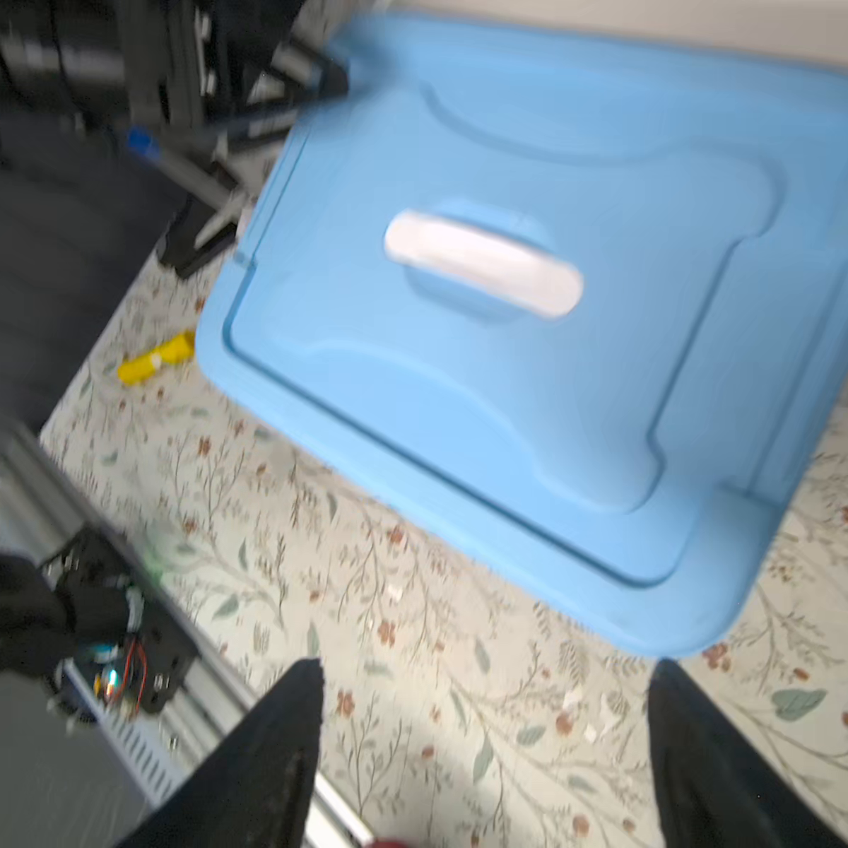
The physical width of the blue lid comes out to 12.3 inches.
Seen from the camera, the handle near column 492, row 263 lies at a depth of 9.0 inches.
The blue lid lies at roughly 8.0 inches from the camera.
